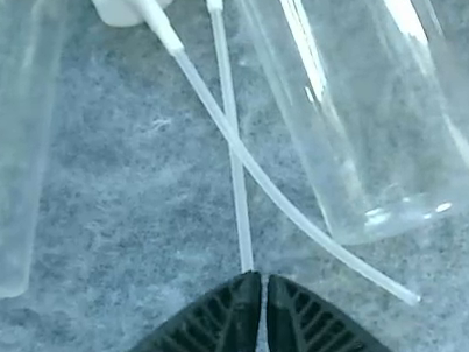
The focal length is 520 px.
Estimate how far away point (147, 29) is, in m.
0.15
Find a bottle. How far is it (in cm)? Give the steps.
Pixel: (390, 126)
Edges: (271, 84), (436, 16)
Size in the image = sqrt((436 - 271)^2 + (84 - 16)^2) = 178 px
Actual size: about 5.0 cm
Distance = focal length * actual size / size in the image = 520 * 5.0 / 178 = 14.6 cm
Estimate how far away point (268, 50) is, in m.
0.14
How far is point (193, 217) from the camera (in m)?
0.14
